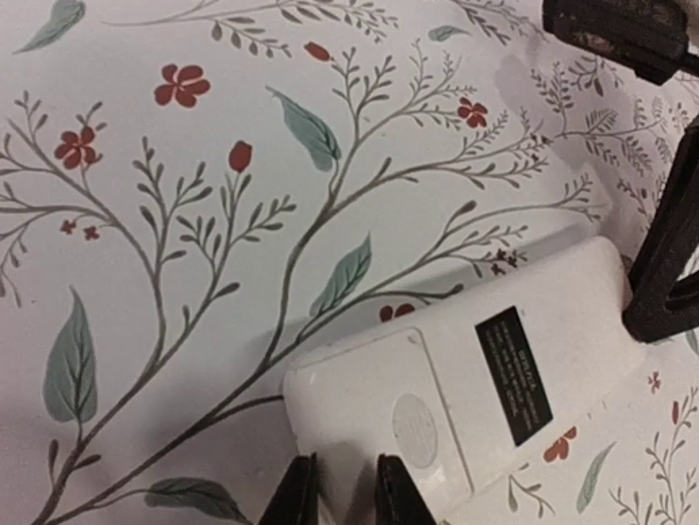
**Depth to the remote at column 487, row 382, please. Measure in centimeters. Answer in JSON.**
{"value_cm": 11.6}

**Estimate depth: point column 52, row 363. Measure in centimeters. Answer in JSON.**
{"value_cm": 9.4}

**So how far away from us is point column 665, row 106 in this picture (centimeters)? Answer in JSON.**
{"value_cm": 24.1}

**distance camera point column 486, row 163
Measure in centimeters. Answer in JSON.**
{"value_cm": 16.0}

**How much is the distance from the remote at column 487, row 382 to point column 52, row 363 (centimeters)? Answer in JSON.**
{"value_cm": 11.1}

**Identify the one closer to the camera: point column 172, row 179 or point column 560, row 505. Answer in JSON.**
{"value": "point column 172, row 179"}

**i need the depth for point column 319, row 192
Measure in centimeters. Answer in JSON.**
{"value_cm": 13.2}

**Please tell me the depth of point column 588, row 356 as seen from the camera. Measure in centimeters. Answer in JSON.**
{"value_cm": 13.4}

